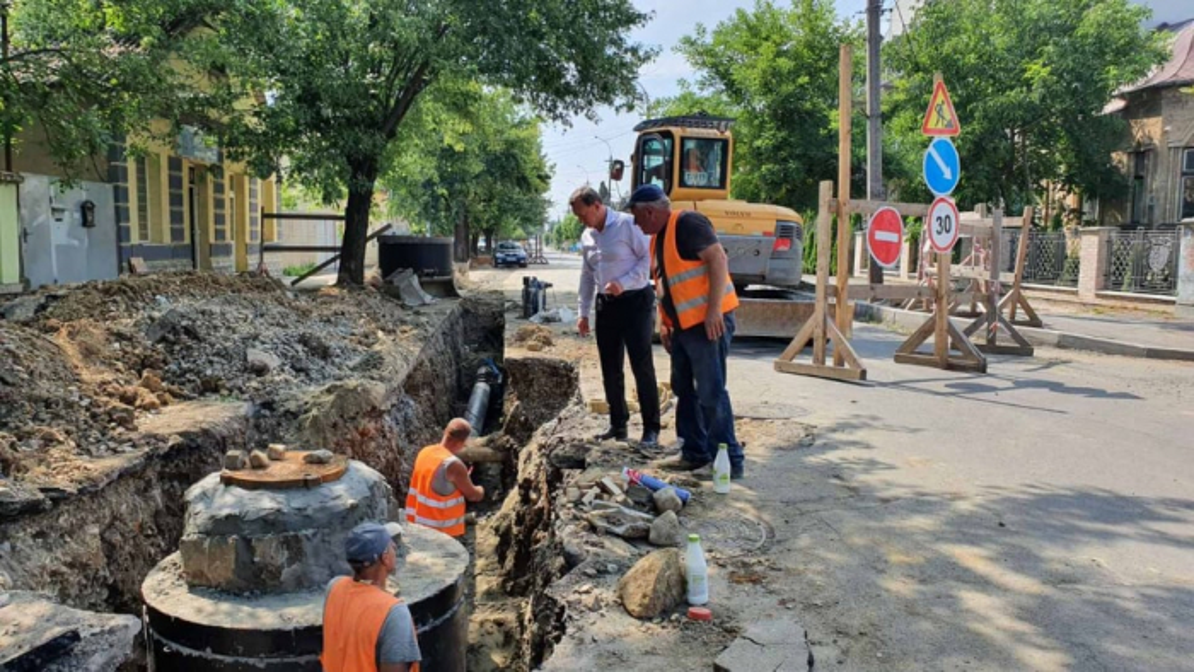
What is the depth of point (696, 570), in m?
3.48
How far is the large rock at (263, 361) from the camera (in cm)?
790.2
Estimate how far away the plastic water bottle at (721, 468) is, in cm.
486.3
